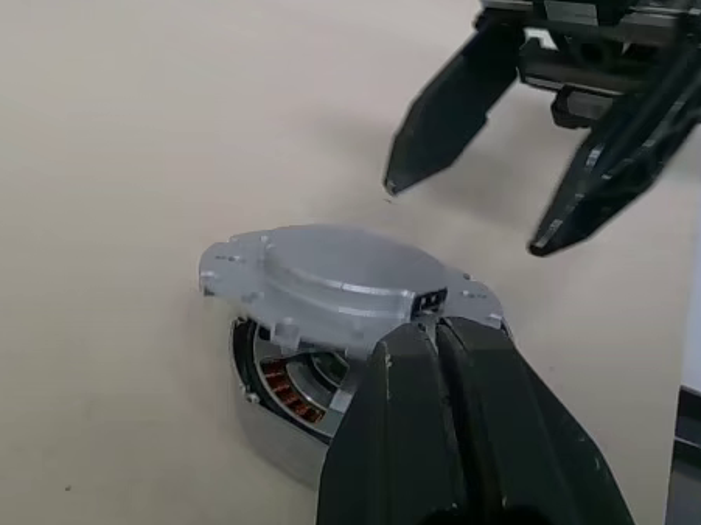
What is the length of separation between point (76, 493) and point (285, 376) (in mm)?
64

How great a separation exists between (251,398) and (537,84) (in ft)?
0.482

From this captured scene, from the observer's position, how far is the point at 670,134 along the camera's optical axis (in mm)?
163

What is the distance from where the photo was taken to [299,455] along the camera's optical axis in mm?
163

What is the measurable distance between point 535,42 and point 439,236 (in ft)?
0.293

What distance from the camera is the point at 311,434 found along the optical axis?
0.501 ft

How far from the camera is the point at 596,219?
6.27 inches

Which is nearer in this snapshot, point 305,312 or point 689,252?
point 305,312

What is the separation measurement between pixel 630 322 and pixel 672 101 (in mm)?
104

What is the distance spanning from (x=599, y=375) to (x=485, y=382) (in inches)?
6.46

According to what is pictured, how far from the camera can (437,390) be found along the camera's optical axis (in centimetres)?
7.4

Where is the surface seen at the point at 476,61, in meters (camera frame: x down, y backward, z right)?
(-0.069, -0.211, 0.043)

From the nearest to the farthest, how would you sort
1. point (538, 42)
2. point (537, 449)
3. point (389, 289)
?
1. point (537, 449)
2. point (389, 289)
3. point (538, 42)

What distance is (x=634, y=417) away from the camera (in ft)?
0.670

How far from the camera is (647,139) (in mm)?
160

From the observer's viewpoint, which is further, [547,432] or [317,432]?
[317,432]

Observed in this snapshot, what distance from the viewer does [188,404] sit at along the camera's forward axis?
0.187 meters

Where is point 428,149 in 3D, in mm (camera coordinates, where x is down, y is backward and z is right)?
(-39, -213, 27)

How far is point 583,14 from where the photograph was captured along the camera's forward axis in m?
0.180

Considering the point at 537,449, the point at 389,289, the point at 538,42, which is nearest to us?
the point at 537,449

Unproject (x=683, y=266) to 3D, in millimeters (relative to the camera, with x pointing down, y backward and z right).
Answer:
(2, -268, 148)

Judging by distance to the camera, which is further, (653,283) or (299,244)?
(653,283)
